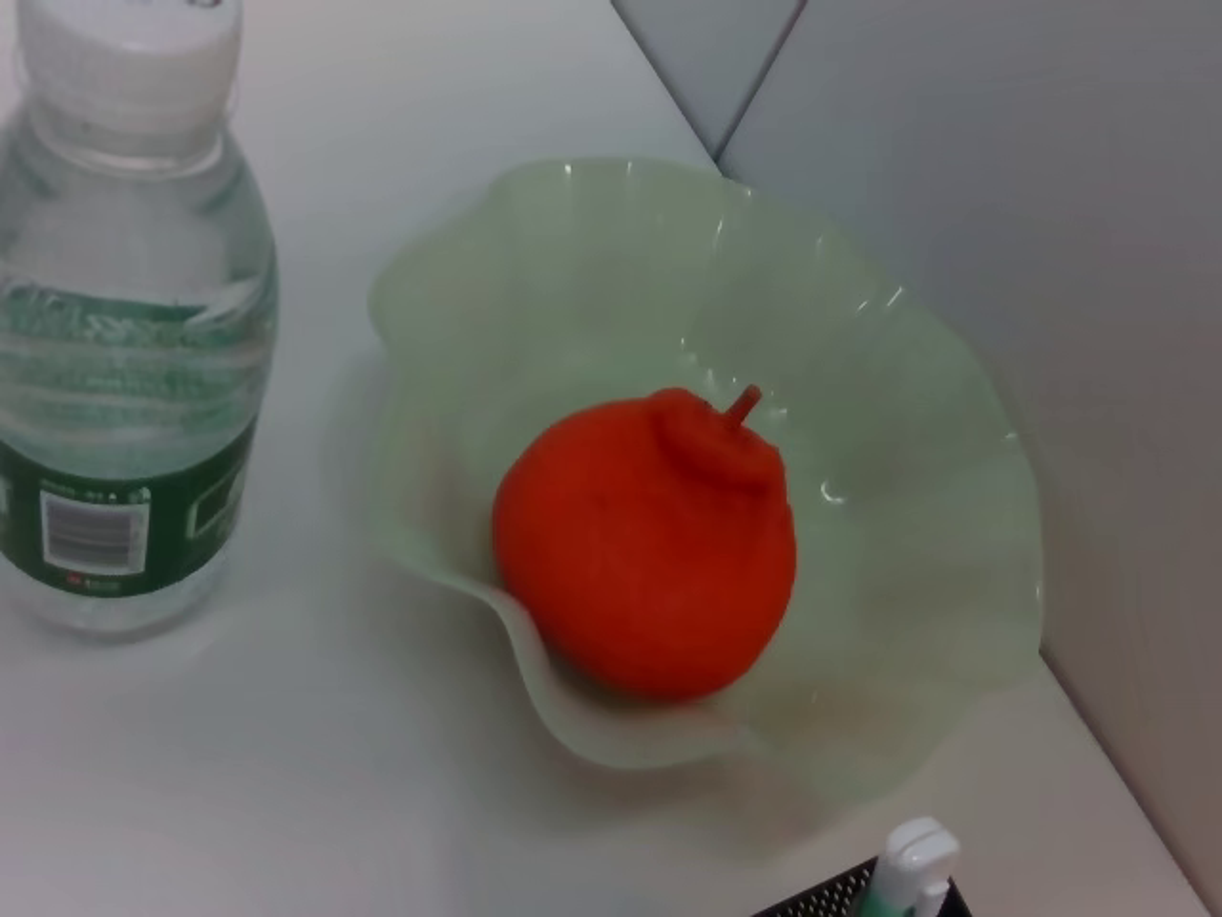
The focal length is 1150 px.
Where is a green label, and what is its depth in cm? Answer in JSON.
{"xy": [90, 535], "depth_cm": 25.1}
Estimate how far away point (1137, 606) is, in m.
0.378
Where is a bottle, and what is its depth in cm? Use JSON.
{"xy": [138, 253], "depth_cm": 20.1}
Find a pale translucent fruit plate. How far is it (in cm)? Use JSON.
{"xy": [600, 277], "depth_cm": 39.0}
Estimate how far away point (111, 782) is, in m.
0.280
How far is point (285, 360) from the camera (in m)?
0.364
